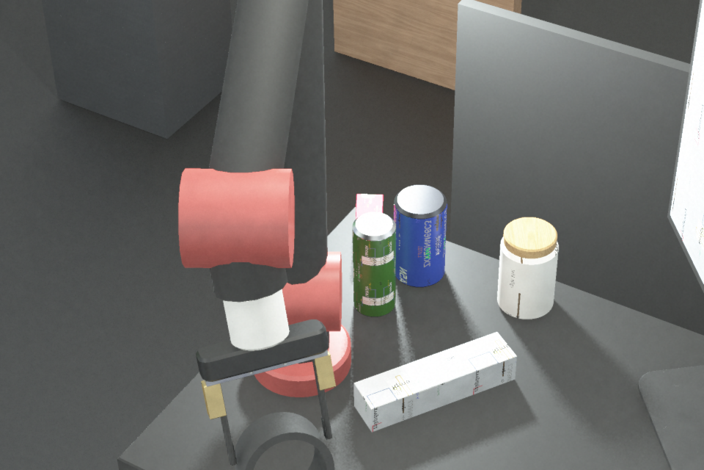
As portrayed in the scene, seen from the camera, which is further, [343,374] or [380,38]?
[380,38]

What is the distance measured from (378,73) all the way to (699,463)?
2.008 m

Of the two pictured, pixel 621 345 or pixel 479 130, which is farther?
pixel 479 130

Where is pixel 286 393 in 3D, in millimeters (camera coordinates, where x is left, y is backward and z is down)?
(78, -1834, 188)

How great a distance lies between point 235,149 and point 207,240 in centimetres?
9.3

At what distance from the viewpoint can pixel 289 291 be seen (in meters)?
1.763

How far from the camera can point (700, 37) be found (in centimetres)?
172.9

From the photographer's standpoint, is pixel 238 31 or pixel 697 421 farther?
pixel 697 421

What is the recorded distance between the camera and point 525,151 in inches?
91.16

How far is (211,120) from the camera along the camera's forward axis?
3482 mm

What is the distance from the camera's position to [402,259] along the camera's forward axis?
1963 millimetres

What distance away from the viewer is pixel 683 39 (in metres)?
3.707

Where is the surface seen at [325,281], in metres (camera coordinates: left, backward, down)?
(0.030, -1.764, 0.053)

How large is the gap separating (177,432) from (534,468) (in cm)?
41.4

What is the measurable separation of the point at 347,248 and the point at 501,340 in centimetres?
29.0

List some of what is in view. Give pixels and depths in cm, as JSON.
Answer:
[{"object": "box", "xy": [434, 381], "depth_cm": 180.2}]

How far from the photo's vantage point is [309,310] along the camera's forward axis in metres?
1.767

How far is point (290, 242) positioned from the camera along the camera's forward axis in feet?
4.728
